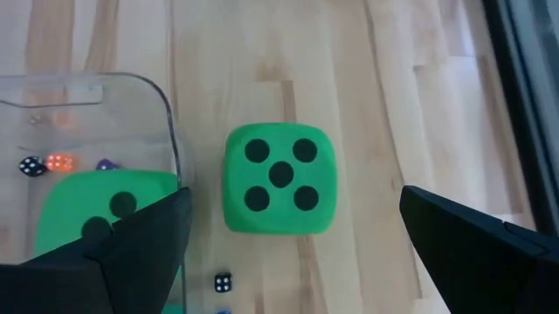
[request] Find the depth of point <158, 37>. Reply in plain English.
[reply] Maybe 0.291 meters.
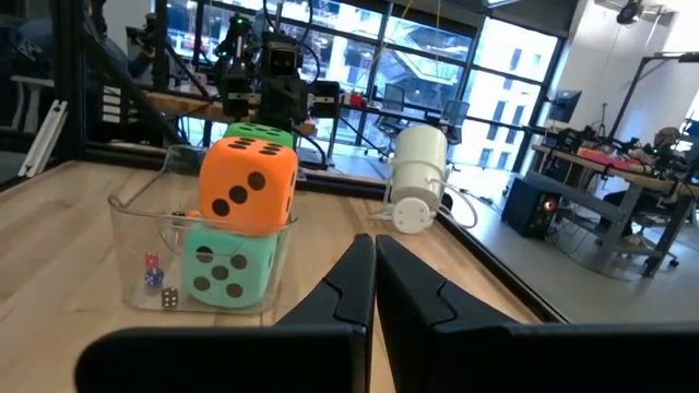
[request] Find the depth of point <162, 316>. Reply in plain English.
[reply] Maybe 0.335 meters.
